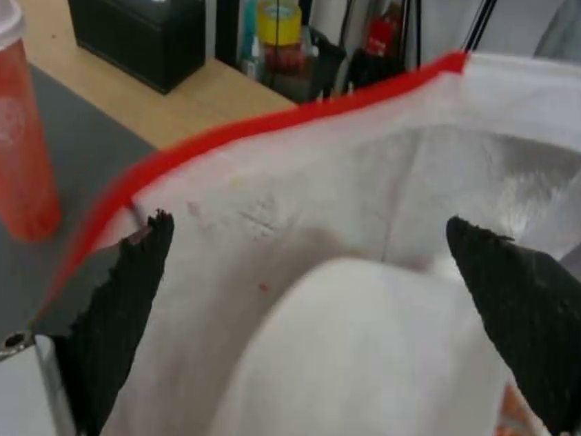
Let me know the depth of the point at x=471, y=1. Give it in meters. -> The point at x=471, y=1 sits about 2.316 meters away.
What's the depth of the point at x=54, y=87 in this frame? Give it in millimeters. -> Maybe 528 millimeters.
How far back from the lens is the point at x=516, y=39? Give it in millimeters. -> It's about 2227 millimeters away.
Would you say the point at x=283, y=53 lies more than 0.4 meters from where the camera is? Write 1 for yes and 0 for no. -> 1
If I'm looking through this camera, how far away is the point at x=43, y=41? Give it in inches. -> It's roughly 23.3 inches from the lens.
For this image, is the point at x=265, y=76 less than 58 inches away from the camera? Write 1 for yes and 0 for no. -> 1
